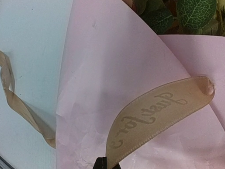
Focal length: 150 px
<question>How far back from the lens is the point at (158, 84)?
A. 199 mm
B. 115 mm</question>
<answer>B</answer>
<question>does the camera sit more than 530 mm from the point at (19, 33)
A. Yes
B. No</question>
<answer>B</answer>
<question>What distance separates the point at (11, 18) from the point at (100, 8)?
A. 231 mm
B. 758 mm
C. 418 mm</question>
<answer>A</answer>
